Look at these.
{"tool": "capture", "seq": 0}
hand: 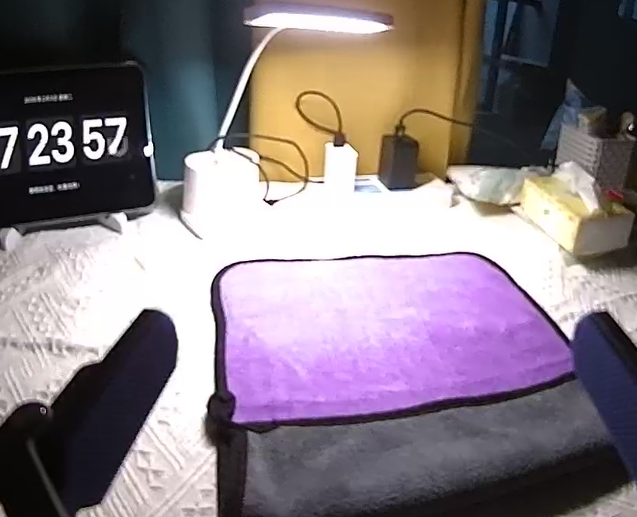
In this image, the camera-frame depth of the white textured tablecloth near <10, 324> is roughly 14.0 inches.
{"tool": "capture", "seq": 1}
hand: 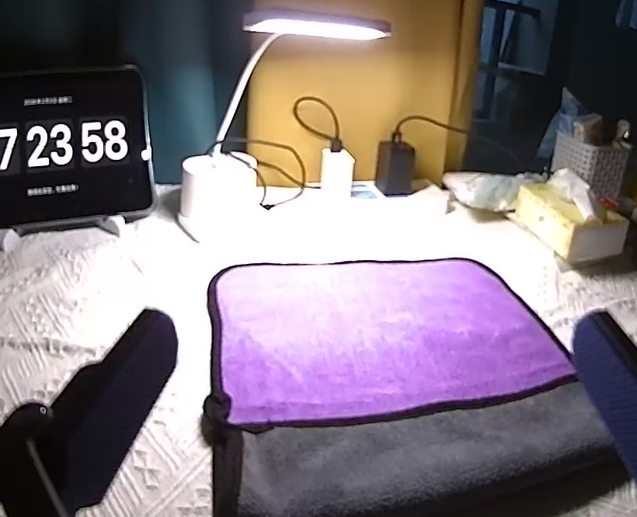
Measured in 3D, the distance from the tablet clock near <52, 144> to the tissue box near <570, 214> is 24.1 inches.
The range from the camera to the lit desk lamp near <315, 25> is 15.1 inches.
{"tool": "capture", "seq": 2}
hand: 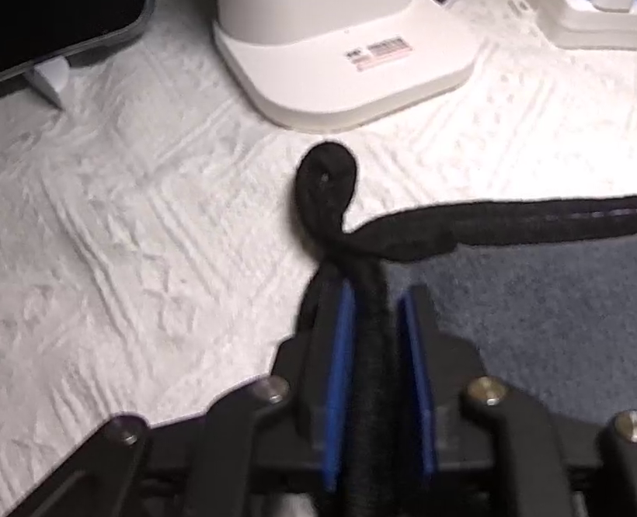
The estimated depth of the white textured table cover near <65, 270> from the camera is 5.6 inches.
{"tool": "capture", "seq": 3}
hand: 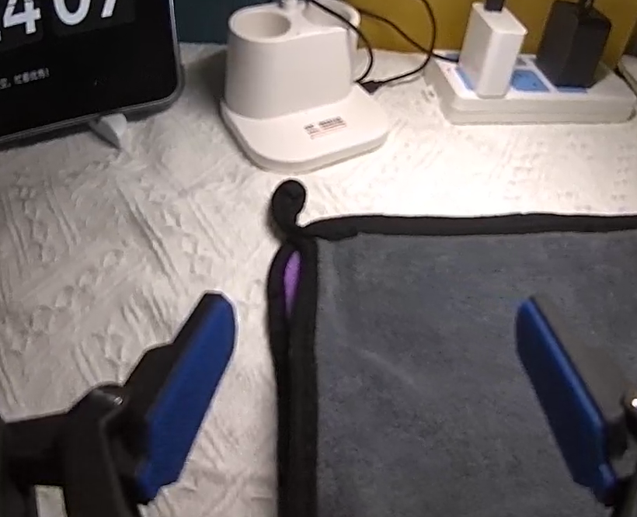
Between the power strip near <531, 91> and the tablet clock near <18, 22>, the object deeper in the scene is the power strip.
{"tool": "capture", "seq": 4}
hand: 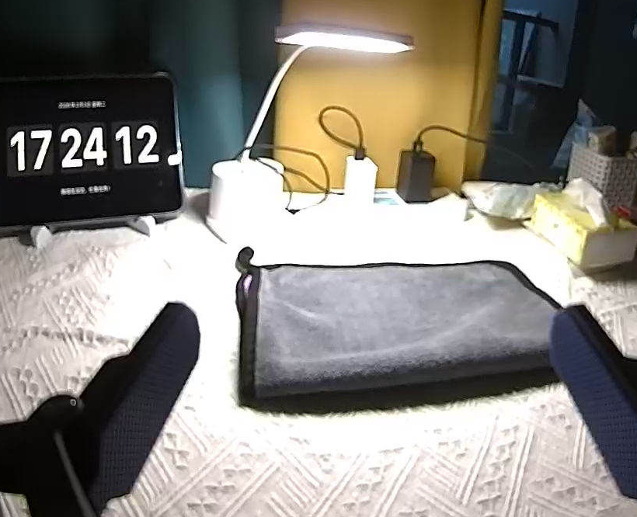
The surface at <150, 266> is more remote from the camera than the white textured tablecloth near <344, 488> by 8.0 inches.
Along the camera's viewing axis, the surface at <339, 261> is 21.4 inches out.
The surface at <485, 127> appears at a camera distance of 26.4 inches.
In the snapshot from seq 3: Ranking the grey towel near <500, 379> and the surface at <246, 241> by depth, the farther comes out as the surface at <246, 241>.
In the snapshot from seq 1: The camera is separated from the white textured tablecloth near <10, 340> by 13.3 inches.
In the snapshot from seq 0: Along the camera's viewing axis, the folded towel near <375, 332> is 16.0 inches out.
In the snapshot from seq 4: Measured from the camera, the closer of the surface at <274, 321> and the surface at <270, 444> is the surface at <270, 444>.
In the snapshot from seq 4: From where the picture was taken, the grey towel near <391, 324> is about 17.0 inches away.
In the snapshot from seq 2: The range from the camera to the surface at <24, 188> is 6.2 inches.
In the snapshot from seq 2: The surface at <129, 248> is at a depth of 5.8 inches.
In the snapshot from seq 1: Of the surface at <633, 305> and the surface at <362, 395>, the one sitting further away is the surface at <633, 305>.
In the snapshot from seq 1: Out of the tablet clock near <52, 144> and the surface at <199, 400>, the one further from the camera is the tablet clock near <52, 144>.
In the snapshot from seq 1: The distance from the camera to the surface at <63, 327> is 14.6 inches.
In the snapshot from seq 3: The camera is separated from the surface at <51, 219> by 10.0 inches.
